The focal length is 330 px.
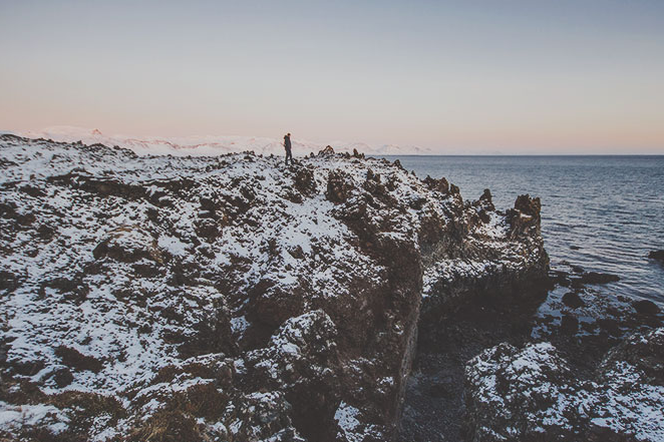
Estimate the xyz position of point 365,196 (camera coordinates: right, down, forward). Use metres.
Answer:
(2.50, -1.70, 23.79)

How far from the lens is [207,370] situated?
1153cm

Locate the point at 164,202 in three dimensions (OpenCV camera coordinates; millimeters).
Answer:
(-9823, -1034, 20268)

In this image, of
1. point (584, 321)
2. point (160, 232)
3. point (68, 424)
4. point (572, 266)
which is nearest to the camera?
point (68, 424)

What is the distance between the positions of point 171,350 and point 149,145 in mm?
56091

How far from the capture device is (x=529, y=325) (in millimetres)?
23939

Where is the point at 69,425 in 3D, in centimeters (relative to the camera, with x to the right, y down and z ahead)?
(-637, 501, 838)

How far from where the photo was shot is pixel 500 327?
79.6ft

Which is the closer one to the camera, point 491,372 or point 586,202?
point 491,372

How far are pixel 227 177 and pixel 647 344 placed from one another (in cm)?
2473

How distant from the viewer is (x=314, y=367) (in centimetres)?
1389

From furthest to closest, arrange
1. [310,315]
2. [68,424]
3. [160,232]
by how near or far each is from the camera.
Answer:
[160,232] → [310,315] → [68,424]

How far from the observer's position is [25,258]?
14560 mm

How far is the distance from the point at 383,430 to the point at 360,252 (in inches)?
383

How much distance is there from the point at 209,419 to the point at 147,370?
14.0ft

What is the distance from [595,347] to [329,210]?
20467 mm

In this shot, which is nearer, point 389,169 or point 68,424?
point 68,424

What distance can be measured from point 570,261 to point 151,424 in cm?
4181

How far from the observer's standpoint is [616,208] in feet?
197

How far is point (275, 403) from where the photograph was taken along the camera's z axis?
11.2 metres

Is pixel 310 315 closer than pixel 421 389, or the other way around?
pixel 310 315

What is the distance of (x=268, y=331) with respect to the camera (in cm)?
1605

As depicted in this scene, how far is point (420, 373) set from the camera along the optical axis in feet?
65.4
